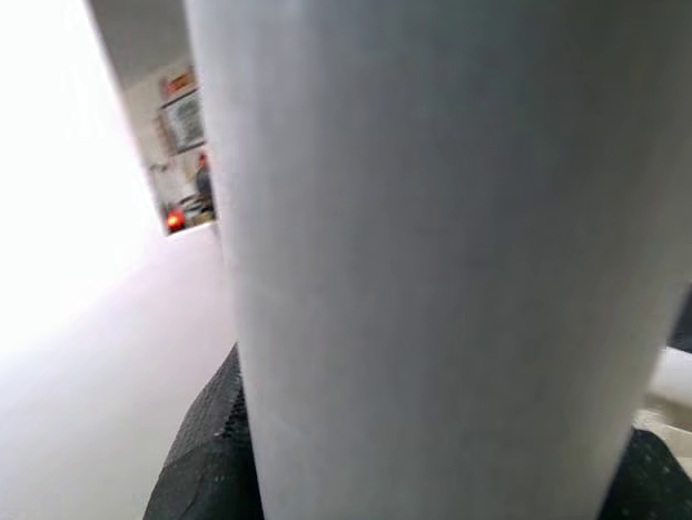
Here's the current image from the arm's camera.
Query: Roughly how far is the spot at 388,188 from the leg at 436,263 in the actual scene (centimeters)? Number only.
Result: 0.9
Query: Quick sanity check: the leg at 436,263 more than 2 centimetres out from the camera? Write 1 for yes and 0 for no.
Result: 1
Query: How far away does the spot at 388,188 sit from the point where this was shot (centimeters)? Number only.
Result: 4.3
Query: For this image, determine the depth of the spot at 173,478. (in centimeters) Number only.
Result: 6.0
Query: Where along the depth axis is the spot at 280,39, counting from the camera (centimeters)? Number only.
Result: 4.2
